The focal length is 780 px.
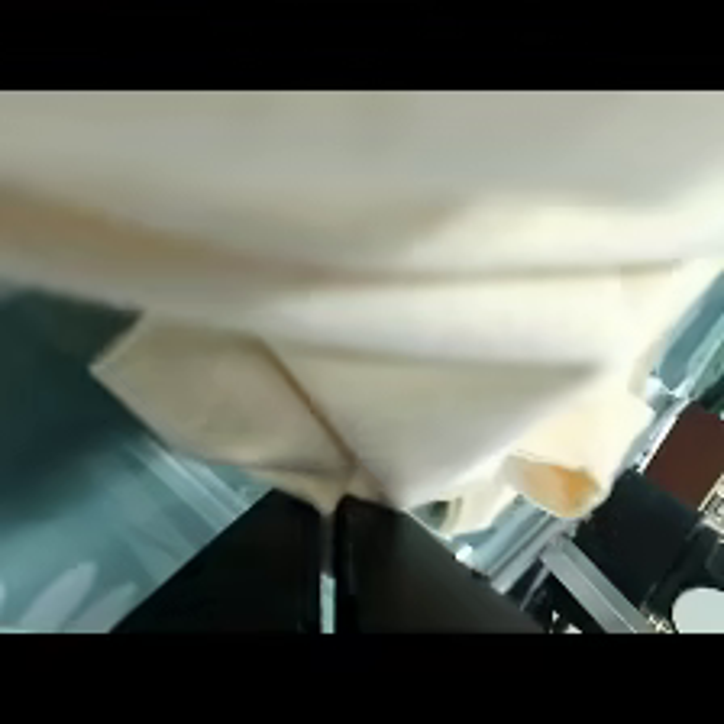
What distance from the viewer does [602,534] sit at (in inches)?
23.95

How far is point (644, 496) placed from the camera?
0.625 m

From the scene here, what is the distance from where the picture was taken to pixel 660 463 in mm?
817

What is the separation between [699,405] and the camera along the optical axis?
0.850 metres

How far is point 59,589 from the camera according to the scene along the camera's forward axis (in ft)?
0.507

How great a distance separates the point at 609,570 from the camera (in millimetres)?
591
